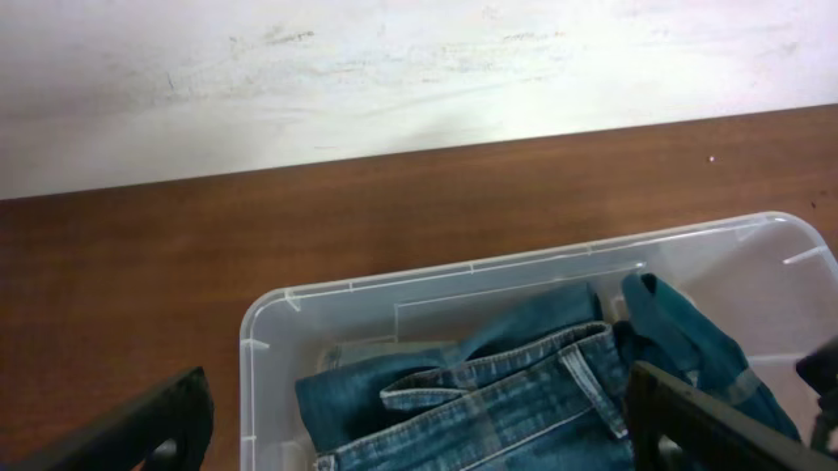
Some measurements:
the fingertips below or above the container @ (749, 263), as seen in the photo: below
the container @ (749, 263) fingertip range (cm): 33.7
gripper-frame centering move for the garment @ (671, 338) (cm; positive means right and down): [15.6, 9.9]
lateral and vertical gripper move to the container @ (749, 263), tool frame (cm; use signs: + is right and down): [25.1, 8.6]
